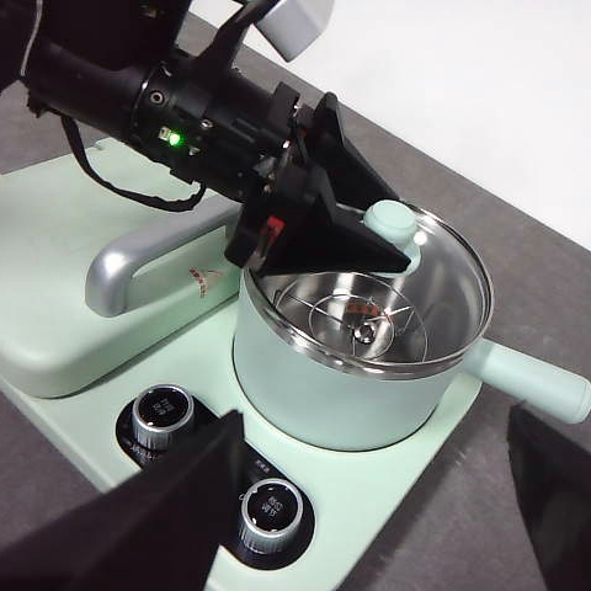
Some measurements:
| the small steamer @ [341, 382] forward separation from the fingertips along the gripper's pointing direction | 15.8 cm |
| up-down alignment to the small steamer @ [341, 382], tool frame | down by 8.1 cm |
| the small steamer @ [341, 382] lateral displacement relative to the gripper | left by 1.9 cm |
